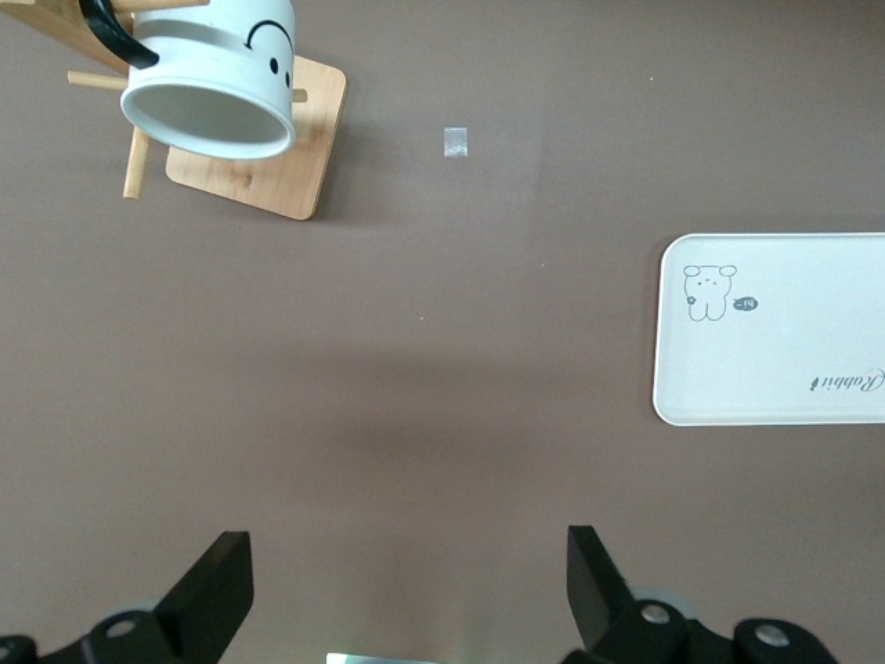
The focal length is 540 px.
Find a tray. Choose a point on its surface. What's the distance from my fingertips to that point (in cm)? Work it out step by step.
Where the fingertips would meet: pixel (413, 540), depth ≈ 16.4 cm
Tray: pixel (772, 318), depth ≈ 60.2 cm
Forward = object depth − fingertip depth = 60.2 − 16.4 = 43.8 cm
Right of the fingertips ≈ 37.9 cm
Down from the fingertips ≈ -8.4 cm
Total distance = √(forward² + right² + down²) = √(43.8² + 37.9² + (-8.4)²) = 58.5 cm
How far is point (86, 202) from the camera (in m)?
0.576
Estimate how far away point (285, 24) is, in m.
0.320
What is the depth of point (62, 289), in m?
0.592
